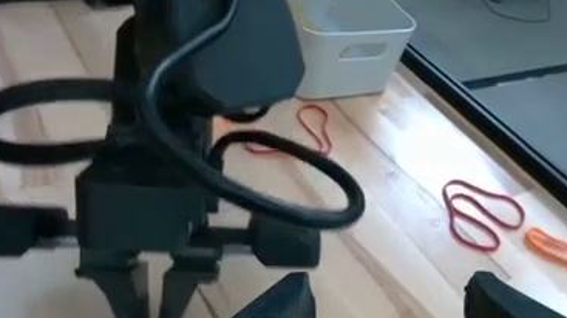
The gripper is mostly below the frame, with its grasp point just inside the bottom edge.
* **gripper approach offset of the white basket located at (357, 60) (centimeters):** 43.9
